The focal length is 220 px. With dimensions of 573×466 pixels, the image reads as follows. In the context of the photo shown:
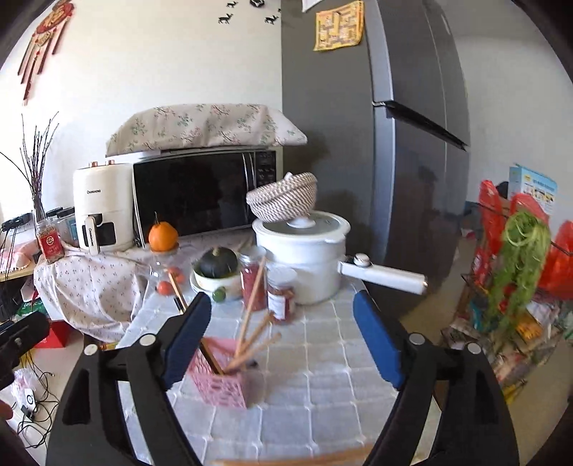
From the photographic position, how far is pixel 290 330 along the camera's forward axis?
44.2 cm

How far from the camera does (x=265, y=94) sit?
89.5cm

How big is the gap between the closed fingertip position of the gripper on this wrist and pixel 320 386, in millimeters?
283

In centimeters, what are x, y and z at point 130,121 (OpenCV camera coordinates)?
(-40.4, -30.9, 42.5)

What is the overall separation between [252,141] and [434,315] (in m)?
1.076

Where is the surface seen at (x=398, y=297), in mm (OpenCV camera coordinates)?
(445, 233, 745)

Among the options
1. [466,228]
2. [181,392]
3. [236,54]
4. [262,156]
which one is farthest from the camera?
[466,228]

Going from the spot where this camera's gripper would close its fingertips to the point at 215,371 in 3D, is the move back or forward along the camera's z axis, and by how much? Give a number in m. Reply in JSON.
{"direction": "forward", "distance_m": 0.138}

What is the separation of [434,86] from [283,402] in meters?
1.029

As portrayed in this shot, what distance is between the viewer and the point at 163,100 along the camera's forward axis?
2.334 feet

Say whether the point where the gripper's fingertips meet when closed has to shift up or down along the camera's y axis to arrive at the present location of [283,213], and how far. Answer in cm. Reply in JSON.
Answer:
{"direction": "up", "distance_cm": 9.0}

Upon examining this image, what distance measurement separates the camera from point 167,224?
0.517 meters

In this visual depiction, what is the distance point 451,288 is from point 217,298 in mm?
1286

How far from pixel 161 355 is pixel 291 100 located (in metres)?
1.037

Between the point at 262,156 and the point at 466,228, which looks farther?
the point at 466,228

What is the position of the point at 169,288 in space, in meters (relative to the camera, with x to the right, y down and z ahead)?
(-0.313, 0.142, 0.541)

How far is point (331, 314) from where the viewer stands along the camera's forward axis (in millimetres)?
484

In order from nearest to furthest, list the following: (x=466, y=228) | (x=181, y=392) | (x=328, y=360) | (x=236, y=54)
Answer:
(x=181, y=392) → (x=328, y=360) → (x=236, y=54) → (x=466, y=228)

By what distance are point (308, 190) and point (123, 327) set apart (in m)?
0.736

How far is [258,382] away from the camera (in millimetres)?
316

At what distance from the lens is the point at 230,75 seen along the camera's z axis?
0.792 meters

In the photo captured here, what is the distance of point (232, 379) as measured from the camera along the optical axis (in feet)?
0.756

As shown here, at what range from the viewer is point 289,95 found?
0.861 meters

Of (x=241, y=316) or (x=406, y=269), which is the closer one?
(x=241, y=316)

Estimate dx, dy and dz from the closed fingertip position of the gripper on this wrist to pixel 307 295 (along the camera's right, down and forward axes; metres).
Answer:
(0.058, 0.099, 0.369)

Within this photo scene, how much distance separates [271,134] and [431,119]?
0.563 metres

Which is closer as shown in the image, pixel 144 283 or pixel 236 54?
pixel 144 283
